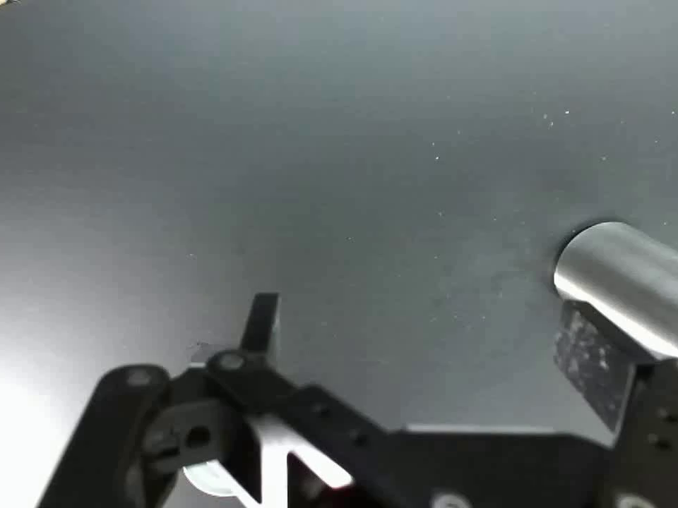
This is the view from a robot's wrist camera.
[request] How far back from the lens is the surface at (615, 471)? Give it in m. Just the number.
[reply] 0.08
[request] What depth would a depth sensor at the camera report for the surface at (651, 466)? Give it in m. Just the number.
[reply] 0.08
[request] Which is closer: the surface at (210, 205), the surface at (123, 461)?
[reply] surface at (123, 461)
[request] Can you estimate how far the surface at (442, 288) is from the surface at (210, 205)? Give it in m. Just the number.
[reply] 0.24
